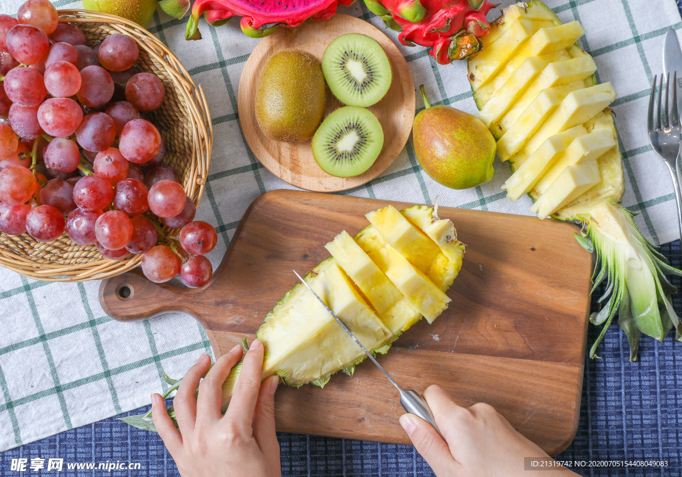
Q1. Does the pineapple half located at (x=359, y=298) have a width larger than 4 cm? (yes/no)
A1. yes

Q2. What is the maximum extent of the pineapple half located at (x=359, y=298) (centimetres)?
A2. about 25.9 cm

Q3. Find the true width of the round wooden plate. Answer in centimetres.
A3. about 13.4 cm

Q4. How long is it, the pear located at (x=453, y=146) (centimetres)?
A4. about 8.2 cm

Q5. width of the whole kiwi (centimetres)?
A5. about 5.0 cm

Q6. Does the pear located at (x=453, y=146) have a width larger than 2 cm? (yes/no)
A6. yes

